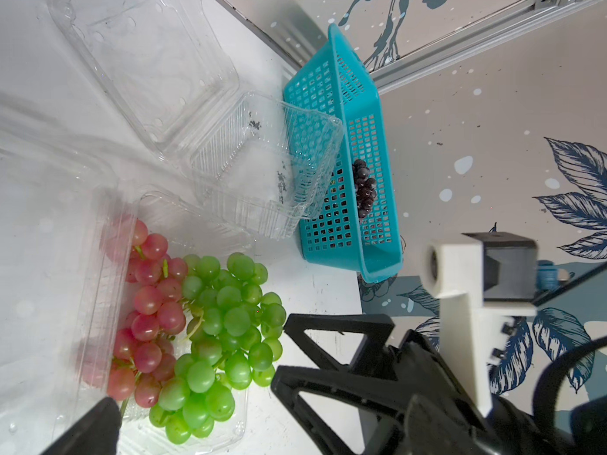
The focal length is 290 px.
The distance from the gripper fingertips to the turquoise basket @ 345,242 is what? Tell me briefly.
approx 340 mm
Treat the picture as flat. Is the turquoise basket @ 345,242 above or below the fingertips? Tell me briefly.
The turquoise basket @ 345,242 appears above the fingertips in the picture.
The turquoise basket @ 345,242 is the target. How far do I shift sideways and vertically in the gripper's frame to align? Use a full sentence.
It's 118 mm right and 96 mm down in the gripper's frame.
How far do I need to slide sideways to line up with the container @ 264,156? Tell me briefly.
It comes to 5 mm right.
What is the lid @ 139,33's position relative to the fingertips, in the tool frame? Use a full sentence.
The lid @ 139,33 is 114 mm left, 128 mm up and 266 mm forward.
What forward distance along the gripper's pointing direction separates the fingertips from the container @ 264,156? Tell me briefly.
368 mm from the fingertips.
